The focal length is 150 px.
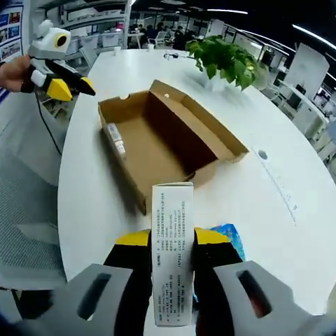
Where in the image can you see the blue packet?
(231,239)

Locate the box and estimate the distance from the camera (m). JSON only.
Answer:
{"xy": [157, 140], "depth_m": 0.384}

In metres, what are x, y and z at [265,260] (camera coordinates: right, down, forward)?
(0.214, 0.208, 0.225)

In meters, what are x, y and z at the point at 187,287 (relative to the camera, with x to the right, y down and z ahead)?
(0.012, 0.080, 0.074)

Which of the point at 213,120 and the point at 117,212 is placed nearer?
the point at 117,212

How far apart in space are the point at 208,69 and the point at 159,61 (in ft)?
1.901

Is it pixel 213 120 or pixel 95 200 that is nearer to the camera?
pixel 95 200

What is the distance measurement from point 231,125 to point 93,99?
0.536 m

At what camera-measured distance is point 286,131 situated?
0.566m

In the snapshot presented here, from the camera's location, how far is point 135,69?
73.4cm

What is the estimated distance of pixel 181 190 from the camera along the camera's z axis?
0.095 metres

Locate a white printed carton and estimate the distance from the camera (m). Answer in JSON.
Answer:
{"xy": [173, 266], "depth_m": 0.080}

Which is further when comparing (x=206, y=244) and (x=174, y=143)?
(x=174, y=143)

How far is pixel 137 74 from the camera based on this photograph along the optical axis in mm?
674

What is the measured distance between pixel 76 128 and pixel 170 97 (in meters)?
0.317

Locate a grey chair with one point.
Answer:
[17,203]

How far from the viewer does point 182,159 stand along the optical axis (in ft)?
1.163

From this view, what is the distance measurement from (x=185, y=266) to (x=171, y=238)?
0.022 m

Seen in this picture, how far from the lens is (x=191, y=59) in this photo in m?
1.060

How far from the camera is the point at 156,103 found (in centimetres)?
37.4

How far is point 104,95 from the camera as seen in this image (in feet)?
1.680
